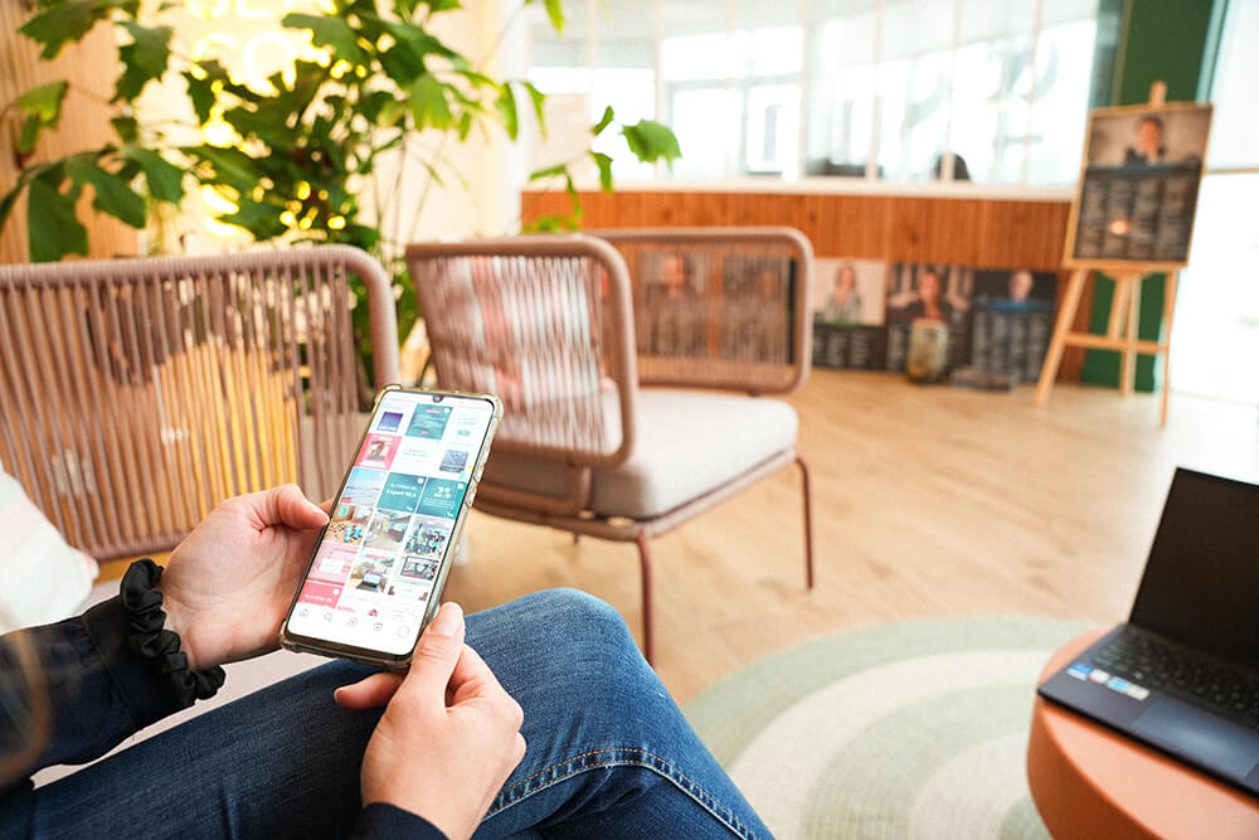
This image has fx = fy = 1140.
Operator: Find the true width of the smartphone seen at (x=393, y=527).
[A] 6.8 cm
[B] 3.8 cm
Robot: A
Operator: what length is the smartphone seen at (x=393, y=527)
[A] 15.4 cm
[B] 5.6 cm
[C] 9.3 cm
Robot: A
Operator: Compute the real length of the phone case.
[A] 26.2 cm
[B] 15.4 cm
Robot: B
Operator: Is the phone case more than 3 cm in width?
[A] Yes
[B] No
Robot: A
